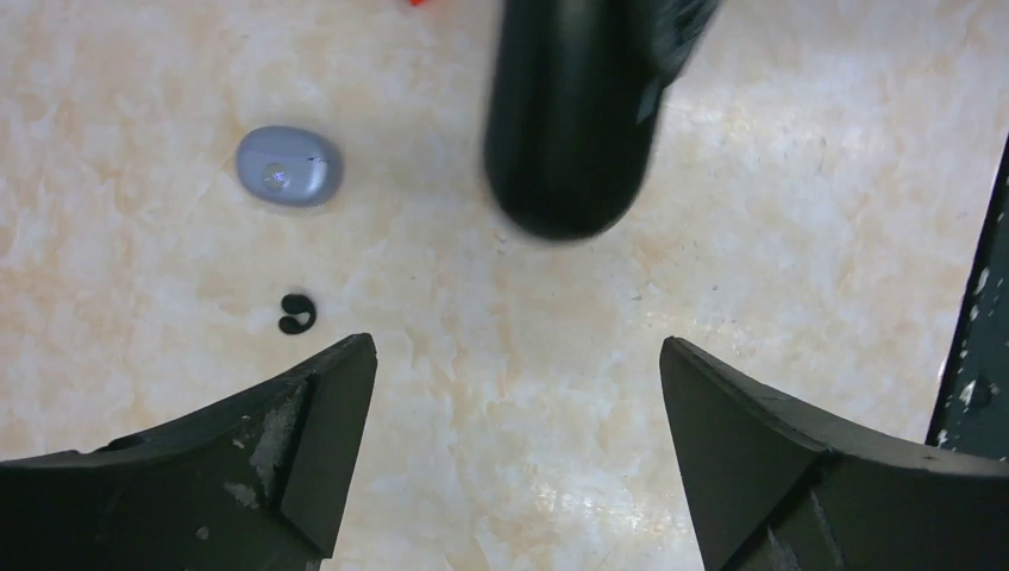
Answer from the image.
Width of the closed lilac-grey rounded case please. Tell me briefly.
Something like 6.2 cm.

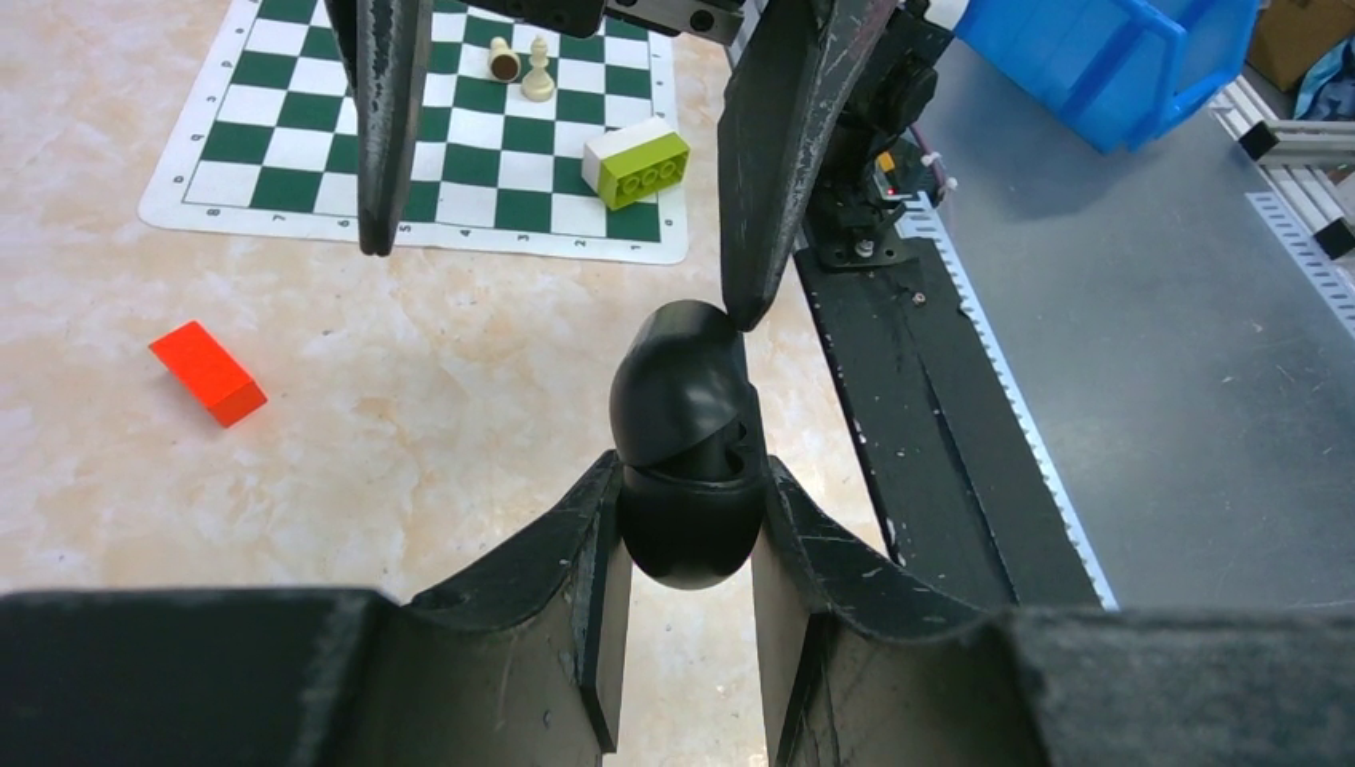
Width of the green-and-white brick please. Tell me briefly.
Something like 4.7 cm.

